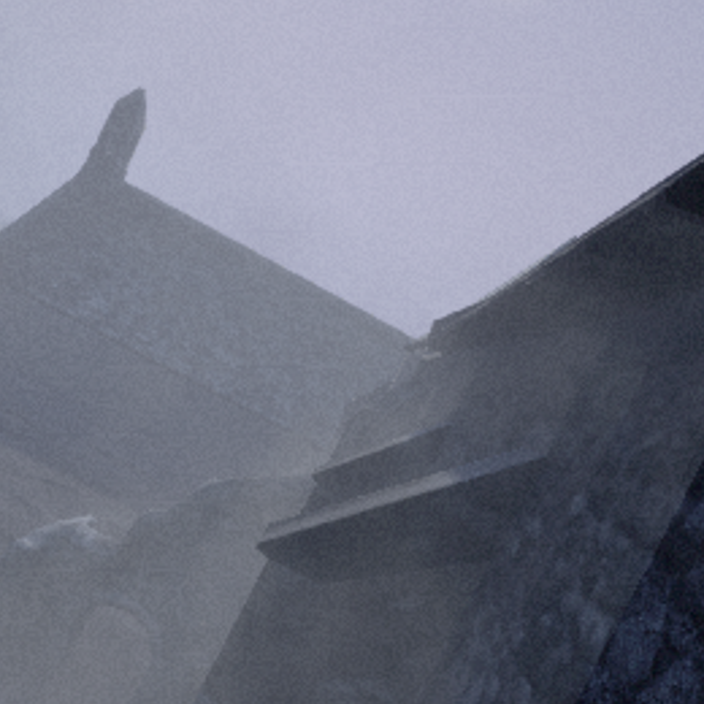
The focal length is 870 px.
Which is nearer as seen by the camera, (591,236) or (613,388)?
(591,236)

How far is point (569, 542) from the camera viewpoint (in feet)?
11.7

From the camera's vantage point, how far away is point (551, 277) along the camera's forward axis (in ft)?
15.9

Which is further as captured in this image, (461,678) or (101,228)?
(101,228)

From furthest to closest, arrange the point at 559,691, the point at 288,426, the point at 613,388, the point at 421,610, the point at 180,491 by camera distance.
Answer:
the point at 288,426, the point at 180,491, the point at 421,610, the point at 613,388, the point at 559,691

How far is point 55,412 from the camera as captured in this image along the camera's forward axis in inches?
1211

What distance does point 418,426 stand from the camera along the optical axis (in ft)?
40.3

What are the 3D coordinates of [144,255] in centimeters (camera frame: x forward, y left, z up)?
(4003, 924, 397)

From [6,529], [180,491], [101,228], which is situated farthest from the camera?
[101,228]

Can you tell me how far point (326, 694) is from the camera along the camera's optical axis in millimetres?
4668

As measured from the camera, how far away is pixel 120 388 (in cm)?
3620

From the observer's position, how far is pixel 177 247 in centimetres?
4116

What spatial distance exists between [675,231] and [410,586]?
2405 mm

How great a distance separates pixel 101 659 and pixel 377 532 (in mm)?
10508

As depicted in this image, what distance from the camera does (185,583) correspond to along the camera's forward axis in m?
12.4

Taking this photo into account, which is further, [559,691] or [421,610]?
[421,610]

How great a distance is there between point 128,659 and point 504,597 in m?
11.6

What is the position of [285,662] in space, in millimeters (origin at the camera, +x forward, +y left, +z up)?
(4672, 376, -1759)

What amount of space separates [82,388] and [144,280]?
5.75 metres

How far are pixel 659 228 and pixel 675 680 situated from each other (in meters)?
1.69

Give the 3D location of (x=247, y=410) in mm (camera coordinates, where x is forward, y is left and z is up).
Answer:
(36004, 4315, -2621)

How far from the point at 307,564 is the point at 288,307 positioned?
36806mm

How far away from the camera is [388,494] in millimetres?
5064
